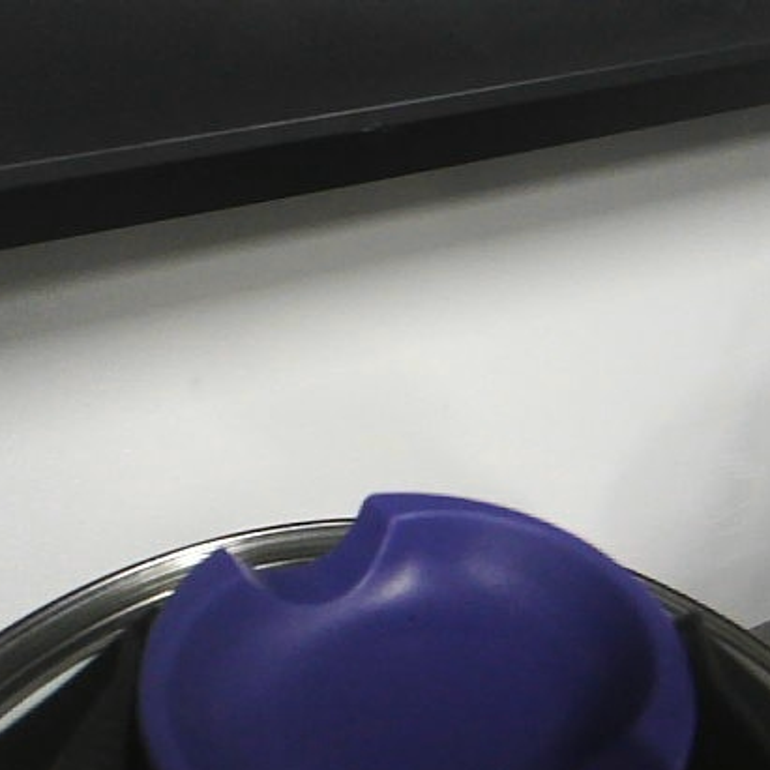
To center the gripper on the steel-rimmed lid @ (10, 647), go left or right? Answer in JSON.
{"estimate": "left"}
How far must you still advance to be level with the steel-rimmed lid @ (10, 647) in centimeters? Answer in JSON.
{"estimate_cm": 4.0}
